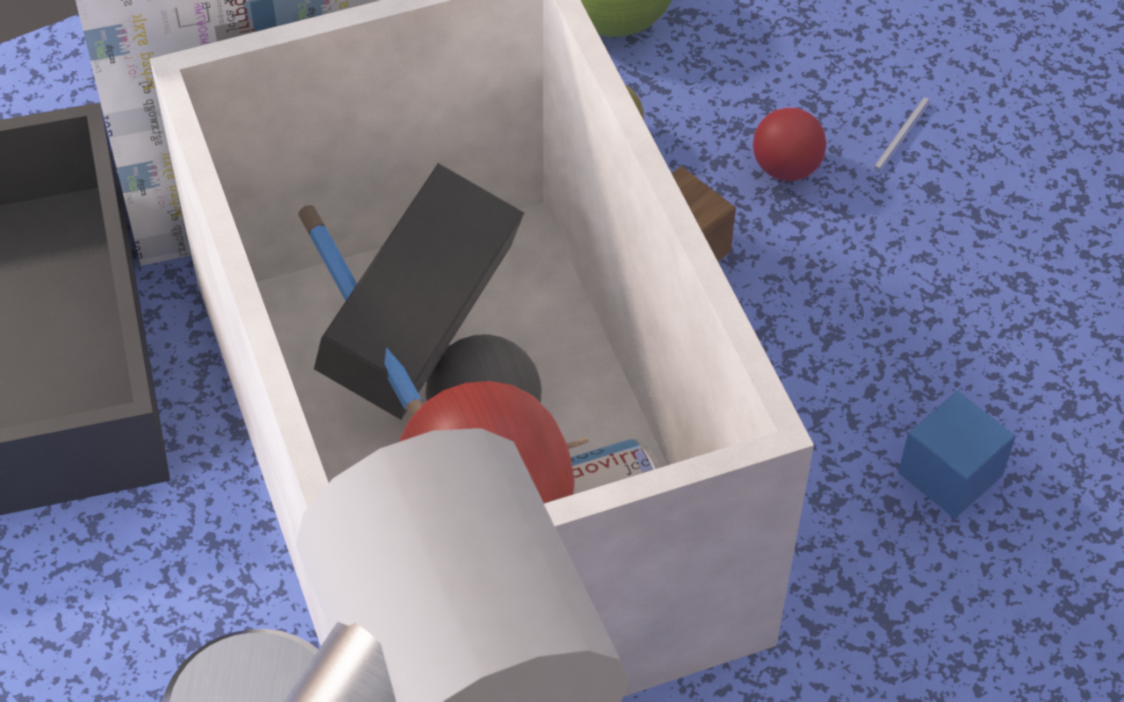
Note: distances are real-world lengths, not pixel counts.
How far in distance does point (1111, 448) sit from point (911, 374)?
4.16 inches

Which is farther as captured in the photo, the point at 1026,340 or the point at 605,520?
the point at 1026,340

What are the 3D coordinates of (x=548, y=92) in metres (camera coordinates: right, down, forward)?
(-0.007, -0.130, 1.069)

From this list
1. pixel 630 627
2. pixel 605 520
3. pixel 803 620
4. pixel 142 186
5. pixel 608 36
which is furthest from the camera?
pixel 608 36

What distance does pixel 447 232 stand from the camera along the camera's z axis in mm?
1017

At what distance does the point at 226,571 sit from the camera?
1.017 meters

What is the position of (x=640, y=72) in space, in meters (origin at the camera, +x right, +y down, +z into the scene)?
(0.045, -0.159, 1.211)

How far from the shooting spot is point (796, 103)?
47.15 inches

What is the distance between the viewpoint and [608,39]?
4.023 ft

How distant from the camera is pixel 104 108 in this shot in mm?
1027

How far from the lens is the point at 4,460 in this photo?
1.000 meters

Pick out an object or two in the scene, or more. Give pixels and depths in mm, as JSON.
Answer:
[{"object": "ball", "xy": [789, 144], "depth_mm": 1133}]

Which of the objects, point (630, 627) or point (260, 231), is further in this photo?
point (260, 231)

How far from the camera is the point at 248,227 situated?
1.081m

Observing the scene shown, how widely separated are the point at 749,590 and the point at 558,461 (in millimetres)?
111

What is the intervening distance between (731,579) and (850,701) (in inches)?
3.96

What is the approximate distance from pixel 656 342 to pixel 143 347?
0.830ft

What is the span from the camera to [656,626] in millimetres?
935
